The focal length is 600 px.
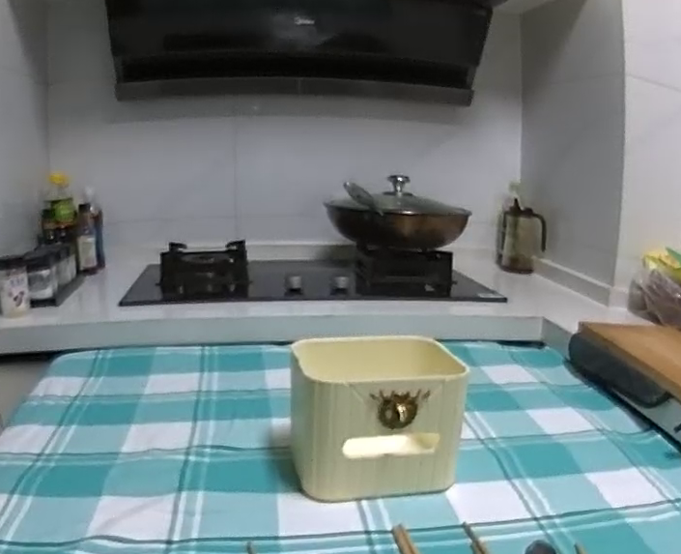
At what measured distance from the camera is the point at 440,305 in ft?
3.648

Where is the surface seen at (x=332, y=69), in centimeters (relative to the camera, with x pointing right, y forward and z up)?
(-0.7, 141.6, 51.7)

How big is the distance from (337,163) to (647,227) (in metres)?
0.789

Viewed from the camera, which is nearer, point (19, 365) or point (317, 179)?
point (19, 365)

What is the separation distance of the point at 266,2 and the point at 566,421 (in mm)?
1069

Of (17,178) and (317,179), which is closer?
(17,178)

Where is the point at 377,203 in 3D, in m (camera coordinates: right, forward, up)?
(0.071, 1.144, 0.142)

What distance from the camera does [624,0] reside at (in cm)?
110.0

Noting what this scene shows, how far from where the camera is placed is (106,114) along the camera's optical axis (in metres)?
1.433

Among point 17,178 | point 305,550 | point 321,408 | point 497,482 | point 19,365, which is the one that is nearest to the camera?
point 305,550

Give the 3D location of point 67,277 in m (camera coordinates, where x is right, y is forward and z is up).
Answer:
(-0.573, 1.175, 0.017)

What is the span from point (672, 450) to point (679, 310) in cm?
47.1

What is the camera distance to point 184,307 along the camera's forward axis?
104.0cm

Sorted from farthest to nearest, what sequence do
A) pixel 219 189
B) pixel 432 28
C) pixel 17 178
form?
pixel 219 189, pixel 432 28, pixel 17 178

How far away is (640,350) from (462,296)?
40.9 centimetres

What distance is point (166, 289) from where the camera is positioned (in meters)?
1.170

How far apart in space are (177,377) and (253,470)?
12.03 inches

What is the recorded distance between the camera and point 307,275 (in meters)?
1.317

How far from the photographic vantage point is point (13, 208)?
1.134 m

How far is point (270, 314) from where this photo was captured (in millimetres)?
1007

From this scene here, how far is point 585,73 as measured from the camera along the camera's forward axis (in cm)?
128.7

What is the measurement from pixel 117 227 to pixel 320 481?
115.4 cm

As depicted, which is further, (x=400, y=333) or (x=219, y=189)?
(x=219, y=189)
